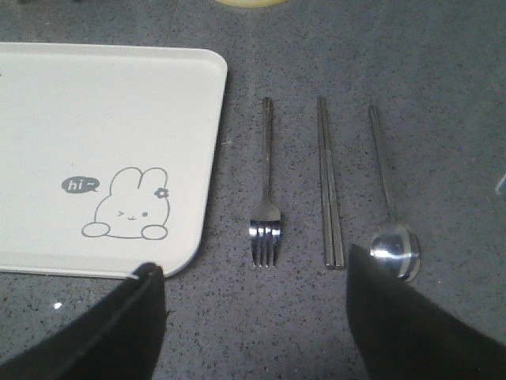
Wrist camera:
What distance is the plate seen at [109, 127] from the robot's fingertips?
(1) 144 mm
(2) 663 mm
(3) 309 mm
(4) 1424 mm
(3) 309 mm

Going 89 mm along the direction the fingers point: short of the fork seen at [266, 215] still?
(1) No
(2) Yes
(2) Yes

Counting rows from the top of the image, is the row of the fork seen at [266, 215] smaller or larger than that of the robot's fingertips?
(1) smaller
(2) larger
(1) smaller

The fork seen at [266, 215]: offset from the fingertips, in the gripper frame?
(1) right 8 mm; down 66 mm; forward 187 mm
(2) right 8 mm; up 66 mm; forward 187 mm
(1) right 8 mm; down 66 mm; forward 187 mm

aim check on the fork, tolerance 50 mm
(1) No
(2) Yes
(1) No

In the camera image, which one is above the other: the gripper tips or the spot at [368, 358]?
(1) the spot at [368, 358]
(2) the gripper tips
(2) the gripper tips

